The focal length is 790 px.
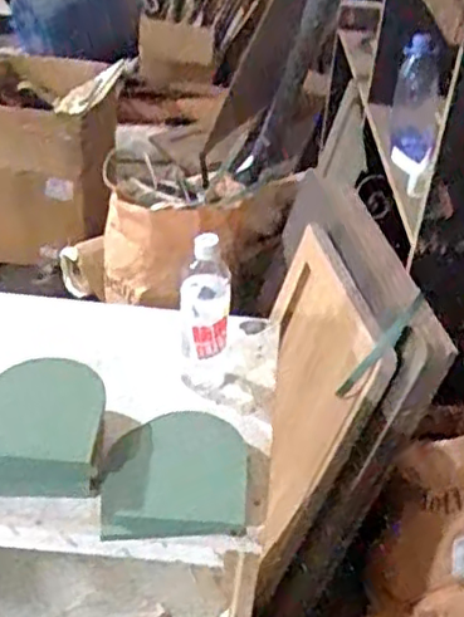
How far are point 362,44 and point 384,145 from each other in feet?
2.361

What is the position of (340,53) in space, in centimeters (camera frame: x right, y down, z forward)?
(30.4, -71.7, 223.2)

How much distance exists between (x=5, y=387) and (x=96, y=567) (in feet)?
2.843

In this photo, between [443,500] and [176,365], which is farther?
[443,500]

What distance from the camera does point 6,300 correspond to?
1254mm

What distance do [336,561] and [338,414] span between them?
0.361m

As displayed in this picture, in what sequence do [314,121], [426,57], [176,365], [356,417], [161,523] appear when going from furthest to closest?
[314,121] > [426,57] > [356,417] > [176,365] > [161,523]

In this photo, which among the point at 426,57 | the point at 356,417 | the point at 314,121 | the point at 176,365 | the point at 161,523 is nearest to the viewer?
the point at 161,523

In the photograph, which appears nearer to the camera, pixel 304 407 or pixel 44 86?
pixel 304 407

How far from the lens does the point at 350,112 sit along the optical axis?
6.375 feet

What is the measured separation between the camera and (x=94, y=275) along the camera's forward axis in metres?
2.495

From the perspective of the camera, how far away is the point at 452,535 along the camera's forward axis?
1433 millimetres

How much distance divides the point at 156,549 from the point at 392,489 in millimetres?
475

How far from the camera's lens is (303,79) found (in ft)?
7.293

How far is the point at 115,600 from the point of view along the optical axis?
5.517 feet

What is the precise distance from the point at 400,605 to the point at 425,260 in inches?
27.11

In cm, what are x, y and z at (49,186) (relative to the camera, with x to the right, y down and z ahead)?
(-52.3, -35.0, 228.4)

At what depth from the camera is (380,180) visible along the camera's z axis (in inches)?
59.99

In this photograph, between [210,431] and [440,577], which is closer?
[210,431]

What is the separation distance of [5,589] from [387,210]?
44.35 inches

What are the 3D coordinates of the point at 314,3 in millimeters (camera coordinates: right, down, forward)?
(205, -754, 1967)

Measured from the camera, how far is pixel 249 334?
1176 mm

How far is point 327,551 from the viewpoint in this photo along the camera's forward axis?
4.991 feet
